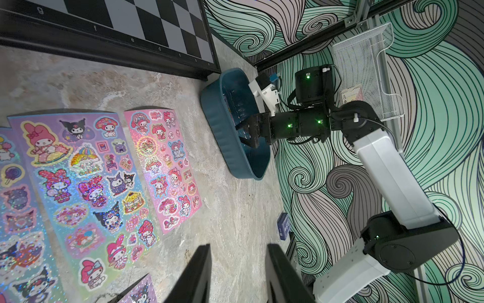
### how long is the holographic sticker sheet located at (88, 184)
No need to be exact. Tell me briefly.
Roughly 0.17 m.

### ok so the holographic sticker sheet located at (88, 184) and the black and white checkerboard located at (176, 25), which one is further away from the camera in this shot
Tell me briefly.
That's the black and white checkerboard.

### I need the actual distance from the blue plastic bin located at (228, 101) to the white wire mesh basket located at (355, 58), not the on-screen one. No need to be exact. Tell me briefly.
Straight line: 0.47 m.

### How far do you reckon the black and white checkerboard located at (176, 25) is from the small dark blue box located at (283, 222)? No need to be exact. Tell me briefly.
Just about 0.64 m.

